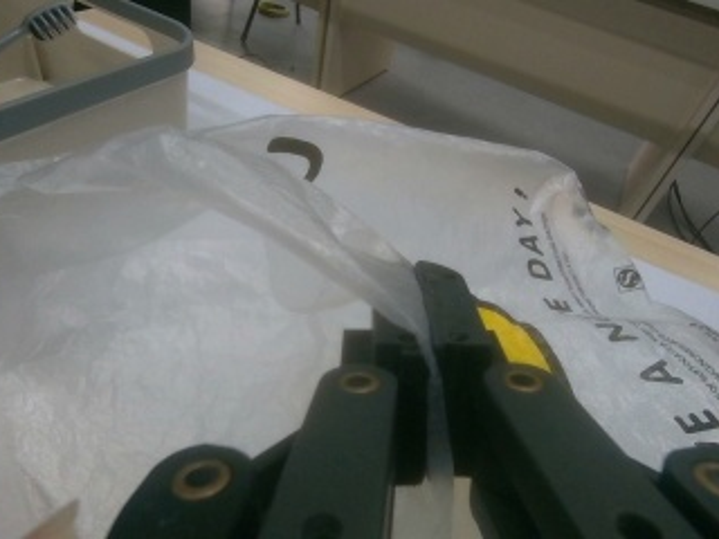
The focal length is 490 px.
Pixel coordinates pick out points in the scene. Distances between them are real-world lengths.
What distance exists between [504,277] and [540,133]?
2.006 meters

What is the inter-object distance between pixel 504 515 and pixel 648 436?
0.168 m

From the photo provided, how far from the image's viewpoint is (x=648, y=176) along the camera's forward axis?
156.2 cm

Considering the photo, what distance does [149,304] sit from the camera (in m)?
0.248

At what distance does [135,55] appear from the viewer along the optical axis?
1.215 feet

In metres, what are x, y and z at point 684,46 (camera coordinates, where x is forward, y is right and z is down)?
(1.246, 0.847, -0.584)

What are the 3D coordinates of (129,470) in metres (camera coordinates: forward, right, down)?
(0.208, -0.097, 0.085)

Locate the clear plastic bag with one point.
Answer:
[174,295]

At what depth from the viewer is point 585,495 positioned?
0.049m

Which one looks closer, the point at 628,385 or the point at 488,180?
the point at 628,385

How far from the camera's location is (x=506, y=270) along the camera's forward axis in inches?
10.71

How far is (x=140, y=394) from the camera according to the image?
0.748 feet

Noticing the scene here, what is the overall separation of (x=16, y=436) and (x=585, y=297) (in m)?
0.288

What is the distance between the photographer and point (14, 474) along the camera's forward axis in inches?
7.96

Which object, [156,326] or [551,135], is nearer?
[156,326]

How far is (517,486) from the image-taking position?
58 millimetres

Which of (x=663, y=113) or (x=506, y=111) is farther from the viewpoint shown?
(x=506, y=111)

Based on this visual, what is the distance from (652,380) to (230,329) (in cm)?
20.1
